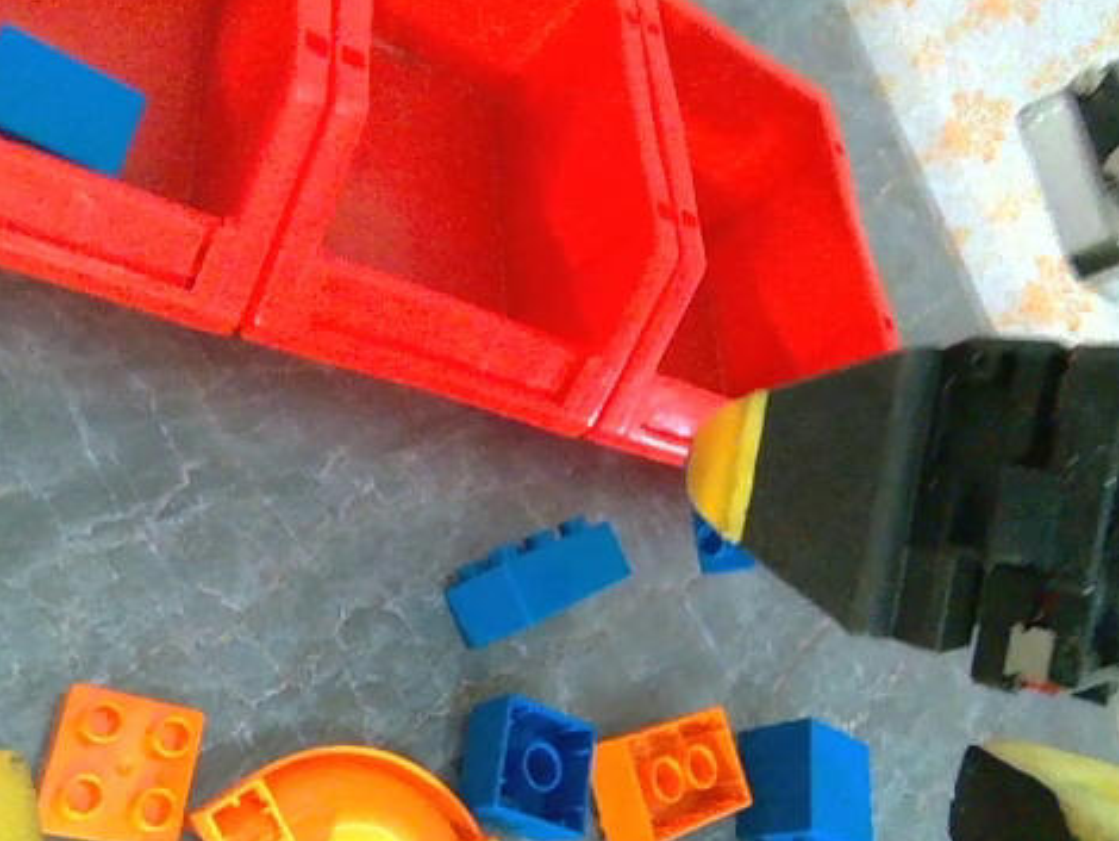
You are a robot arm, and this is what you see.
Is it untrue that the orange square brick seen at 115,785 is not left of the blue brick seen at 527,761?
yes
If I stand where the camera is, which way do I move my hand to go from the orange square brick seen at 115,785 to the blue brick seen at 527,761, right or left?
right
